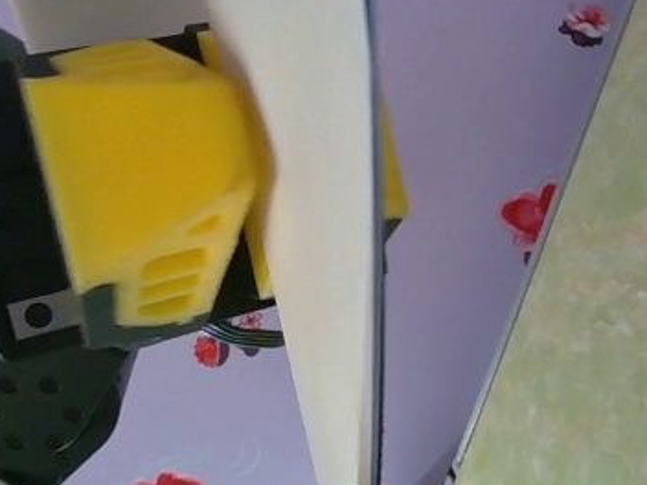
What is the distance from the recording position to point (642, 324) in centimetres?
42.6

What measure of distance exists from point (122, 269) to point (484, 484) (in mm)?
526

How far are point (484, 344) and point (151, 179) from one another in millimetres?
641

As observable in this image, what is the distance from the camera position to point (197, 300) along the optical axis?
0.421ft

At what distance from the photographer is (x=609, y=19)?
627mm

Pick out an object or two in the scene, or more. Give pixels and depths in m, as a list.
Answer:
- sheet (307,135): 0.089 m

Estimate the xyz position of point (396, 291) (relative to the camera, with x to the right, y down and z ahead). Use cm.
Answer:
(6.9, 4.6, 67.8)

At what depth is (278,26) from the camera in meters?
0.086

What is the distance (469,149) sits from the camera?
64.8cm

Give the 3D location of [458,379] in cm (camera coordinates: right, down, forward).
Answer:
(13.5, 13.6, 70.9)

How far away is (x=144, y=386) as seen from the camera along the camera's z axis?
26.59 inches

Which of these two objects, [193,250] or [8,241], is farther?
[8,241]

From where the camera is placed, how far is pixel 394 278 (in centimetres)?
67.4

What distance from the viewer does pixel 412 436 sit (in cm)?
72.1

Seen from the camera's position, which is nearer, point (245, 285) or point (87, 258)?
point (87, 258)

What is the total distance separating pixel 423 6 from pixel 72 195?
0.560 m

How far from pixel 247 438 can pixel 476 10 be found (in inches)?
17.75

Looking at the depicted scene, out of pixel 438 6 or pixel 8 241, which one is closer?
pixel 8 241
